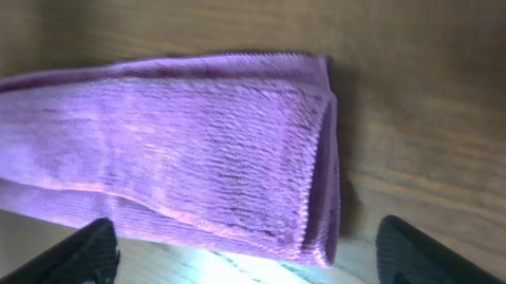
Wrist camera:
need to line the fingers up with the purple cloth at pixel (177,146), which way, left or right?
[A] right [B] left
-> B
Along the approach axis only, how far from the fingertips to the purple cloth?
[A] 11 millimetres [B] 49 millimetres [C] 104 millimetres [D] 23 millimetres
-> C
